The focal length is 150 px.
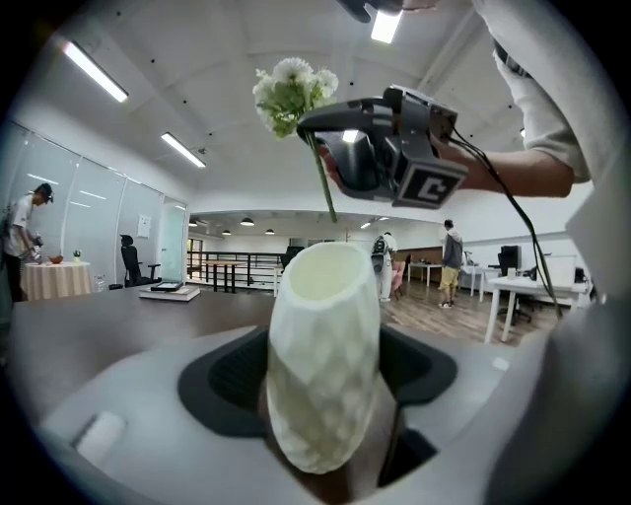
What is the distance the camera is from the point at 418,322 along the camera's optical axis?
6.061 ft

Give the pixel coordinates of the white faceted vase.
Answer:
(324, 366)

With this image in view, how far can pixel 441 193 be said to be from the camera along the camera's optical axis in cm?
12.5

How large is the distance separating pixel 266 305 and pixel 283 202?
11.521ft

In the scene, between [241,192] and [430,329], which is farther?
[241,192]

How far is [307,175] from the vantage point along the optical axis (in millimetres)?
3696

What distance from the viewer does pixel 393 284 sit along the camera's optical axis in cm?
324.4

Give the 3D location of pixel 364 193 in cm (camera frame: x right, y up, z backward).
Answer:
(5.3, 6.9, -16.3)

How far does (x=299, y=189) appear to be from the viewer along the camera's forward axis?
368.2 centimetres

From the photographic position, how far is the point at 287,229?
516.0 cm

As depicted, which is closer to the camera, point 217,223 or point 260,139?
point 260,139

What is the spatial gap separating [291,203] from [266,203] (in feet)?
2.11

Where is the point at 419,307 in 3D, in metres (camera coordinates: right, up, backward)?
(1.943, -1.055, -2.472)

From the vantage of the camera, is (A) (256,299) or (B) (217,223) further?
(B) (217,223)

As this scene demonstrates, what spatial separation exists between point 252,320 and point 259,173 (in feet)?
13.84

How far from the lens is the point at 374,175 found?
15.4 centimetres

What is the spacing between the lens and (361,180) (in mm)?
159

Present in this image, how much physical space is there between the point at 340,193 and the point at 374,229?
103.26 inches
